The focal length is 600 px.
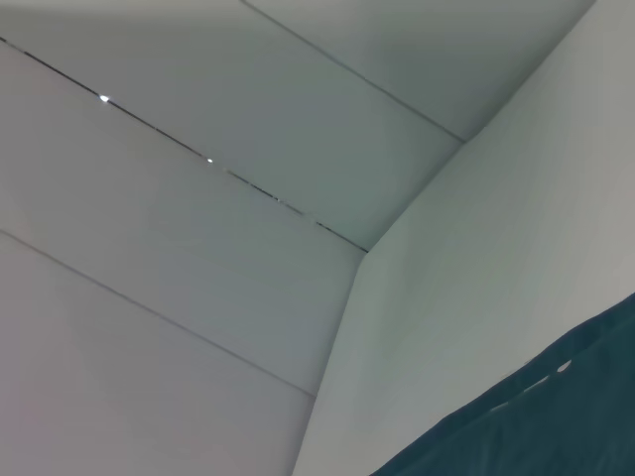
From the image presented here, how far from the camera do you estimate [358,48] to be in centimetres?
101.2

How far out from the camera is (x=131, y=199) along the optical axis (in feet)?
3.792

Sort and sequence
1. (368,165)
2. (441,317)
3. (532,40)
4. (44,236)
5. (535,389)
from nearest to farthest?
(535,389), (441,317), (532,40), (44,236), (368,165)

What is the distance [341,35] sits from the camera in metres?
1.005

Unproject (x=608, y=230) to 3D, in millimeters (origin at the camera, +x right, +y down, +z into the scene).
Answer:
(245, -8, 521)

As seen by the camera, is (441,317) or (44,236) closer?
(441,317)

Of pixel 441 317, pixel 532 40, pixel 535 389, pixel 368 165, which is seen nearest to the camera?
pixel 535 389

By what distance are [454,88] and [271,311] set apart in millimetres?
527

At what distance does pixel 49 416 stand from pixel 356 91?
28.39 inches

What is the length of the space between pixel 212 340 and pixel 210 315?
48mm

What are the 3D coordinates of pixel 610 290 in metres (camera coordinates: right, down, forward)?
(0.224, 0.039, 0.474)

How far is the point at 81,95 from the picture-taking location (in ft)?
4.001

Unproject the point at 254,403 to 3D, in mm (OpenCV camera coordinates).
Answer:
(-120, 283, 1045)

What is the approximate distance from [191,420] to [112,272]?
29.6cm

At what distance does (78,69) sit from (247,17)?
0.394 m

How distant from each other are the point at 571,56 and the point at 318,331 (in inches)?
25.80

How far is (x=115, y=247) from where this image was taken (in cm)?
109.0

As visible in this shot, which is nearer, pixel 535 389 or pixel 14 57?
pixel 535 389

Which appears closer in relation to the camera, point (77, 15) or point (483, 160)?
point (483, 160)

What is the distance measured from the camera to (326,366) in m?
1.145

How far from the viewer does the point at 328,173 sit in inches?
47.72

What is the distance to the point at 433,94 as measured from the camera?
1035 mm

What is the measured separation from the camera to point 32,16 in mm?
1150
